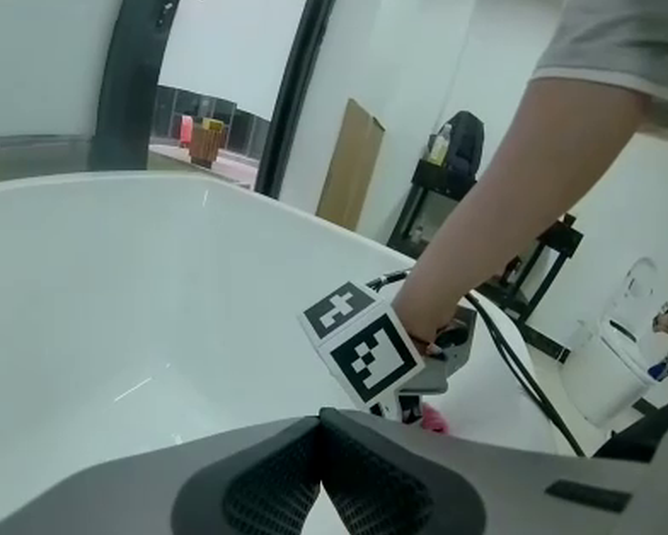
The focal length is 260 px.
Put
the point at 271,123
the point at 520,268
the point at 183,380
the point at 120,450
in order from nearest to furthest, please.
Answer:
the point at 120,450 → the point at 183,380 → the point at 271,123 → the point at 520,268

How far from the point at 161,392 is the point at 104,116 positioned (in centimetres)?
79.5

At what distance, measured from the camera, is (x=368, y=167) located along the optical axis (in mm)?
1498

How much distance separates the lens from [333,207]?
1.360 meters

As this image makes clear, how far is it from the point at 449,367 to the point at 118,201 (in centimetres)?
49.8

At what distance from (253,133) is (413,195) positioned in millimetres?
895

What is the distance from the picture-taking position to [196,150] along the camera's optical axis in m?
0.927

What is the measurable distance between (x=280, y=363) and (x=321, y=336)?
276 mm

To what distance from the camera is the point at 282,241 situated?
41.6 cm

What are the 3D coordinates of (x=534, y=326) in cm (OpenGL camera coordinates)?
(138.0, -37.6, -152.0)

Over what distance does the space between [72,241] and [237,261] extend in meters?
0.270

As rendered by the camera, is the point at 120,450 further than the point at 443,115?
No

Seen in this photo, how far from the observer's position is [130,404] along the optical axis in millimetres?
368

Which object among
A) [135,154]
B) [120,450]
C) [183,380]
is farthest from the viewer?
[135,154]

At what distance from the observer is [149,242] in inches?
15.43

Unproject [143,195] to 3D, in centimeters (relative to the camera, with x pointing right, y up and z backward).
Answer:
(-31.6, 12.9, -36.5)

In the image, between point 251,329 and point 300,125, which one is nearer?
point 251,329

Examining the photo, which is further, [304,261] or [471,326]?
[304,261]

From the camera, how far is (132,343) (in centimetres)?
38.9

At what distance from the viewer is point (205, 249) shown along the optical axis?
1.508 feet

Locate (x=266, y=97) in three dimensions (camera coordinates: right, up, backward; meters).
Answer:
(-0.284, 0.759, -1.021)

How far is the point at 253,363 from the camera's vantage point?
0.430 metres

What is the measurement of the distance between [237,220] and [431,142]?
1.273 meters
